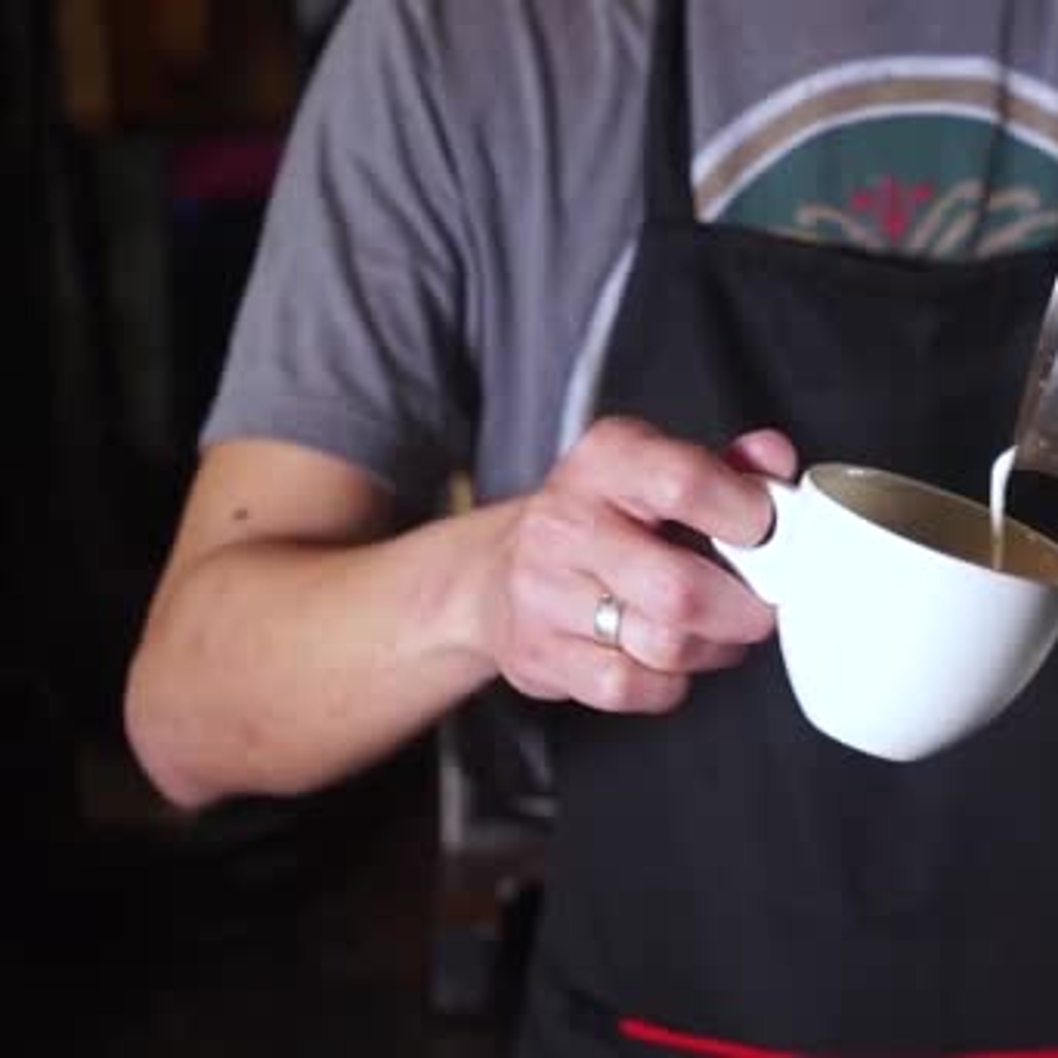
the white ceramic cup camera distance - 85.7 cm
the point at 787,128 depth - 105.4 cm
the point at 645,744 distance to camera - 103.3 cm
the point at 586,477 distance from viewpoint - 89.5 cm
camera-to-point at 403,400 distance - 104.6 cm
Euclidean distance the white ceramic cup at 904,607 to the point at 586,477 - 9.7 cm
